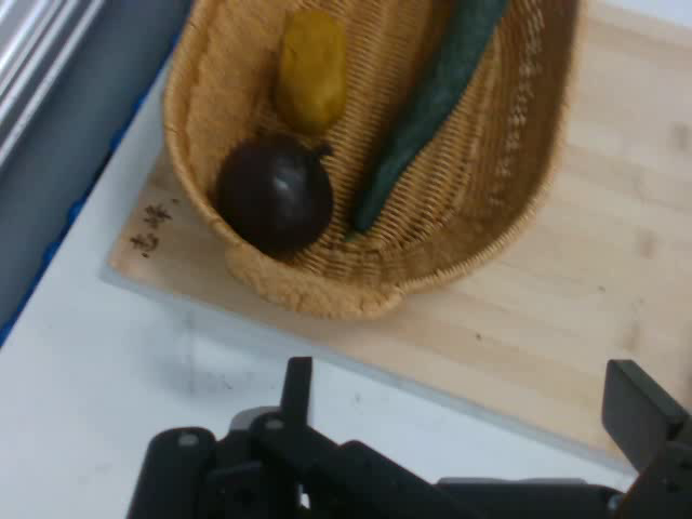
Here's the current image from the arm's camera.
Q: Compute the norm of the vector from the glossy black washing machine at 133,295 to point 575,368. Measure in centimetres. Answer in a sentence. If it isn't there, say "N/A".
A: N/A
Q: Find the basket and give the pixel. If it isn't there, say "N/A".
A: 270,287
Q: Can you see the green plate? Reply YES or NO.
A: NO
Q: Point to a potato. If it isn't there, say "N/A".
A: 311,68
